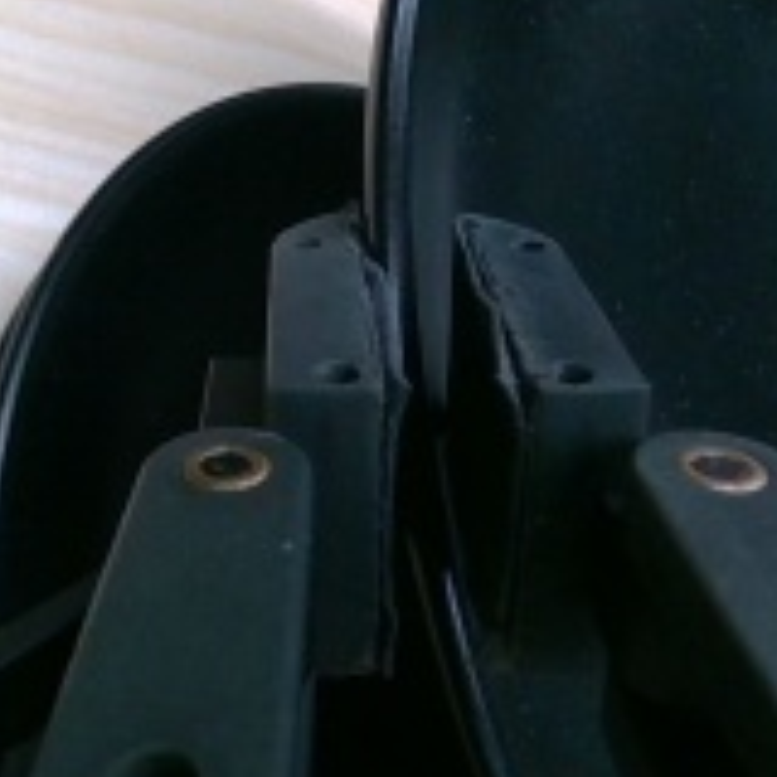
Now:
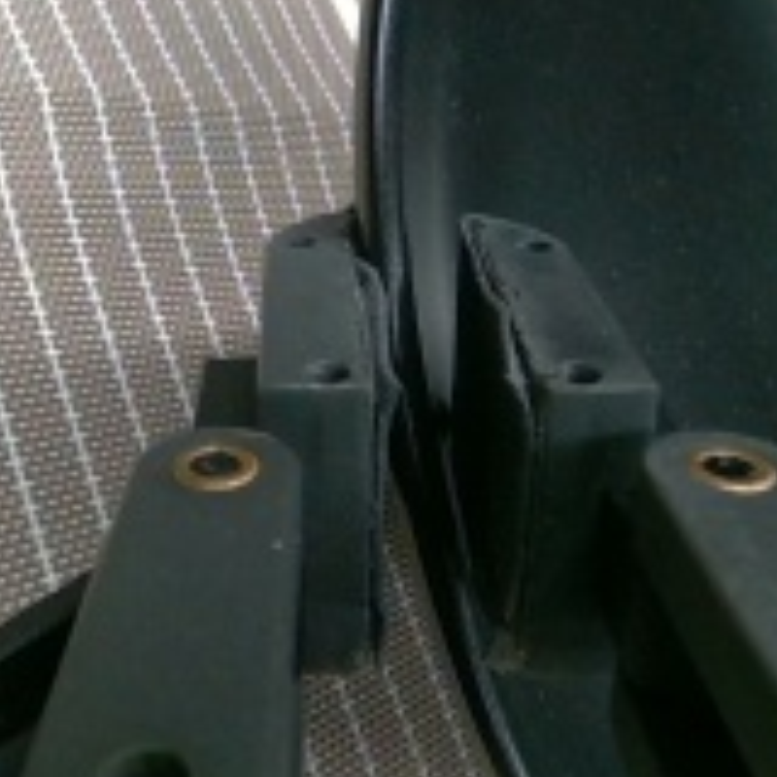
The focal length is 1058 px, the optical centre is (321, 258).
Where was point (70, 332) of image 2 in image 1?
out of view
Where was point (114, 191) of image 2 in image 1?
out of view
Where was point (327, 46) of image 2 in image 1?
out of view
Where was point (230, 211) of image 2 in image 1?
out of view
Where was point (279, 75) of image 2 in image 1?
out of view
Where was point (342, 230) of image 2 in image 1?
on the gripper
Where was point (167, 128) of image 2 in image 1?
out of view
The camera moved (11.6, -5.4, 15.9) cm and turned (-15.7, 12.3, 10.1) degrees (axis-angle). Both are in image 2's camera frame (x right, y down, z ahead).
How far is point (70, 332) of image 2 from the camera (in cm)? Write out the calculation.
In image 1: out of view, so can't triangulate
Depth by eye ≈ 18.9 cm
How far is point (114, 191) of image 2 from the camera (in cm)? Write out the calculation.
In image 1: out of view, so can't triangulate
Depth by eye ≈ 21.1 cm
